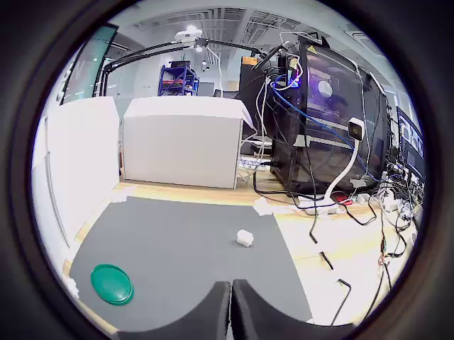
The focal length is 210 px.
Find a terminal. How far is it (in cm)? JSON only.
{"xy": [245, 238], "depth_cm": 32.9}
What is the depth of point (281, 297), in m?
0.212
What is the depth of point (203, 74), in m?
4.866
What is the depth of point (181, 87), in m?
4.194
